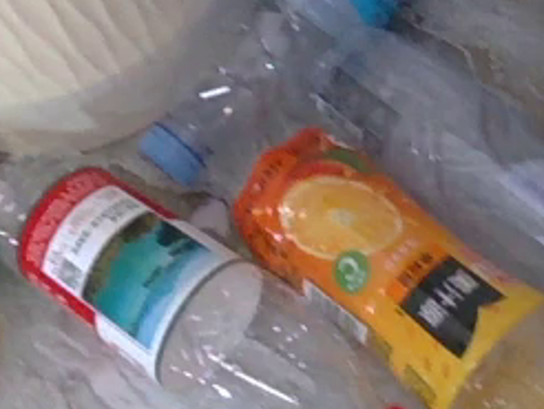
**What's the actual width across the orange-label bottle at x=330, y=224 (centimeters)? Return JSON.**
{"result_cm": 5.2}

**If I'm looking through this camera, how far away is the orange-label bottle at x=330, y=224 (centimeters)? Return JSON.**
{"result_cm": 33.9}

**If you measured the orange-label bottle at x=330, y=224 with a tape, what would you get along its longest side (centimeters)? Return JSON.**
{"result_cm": 11.7}

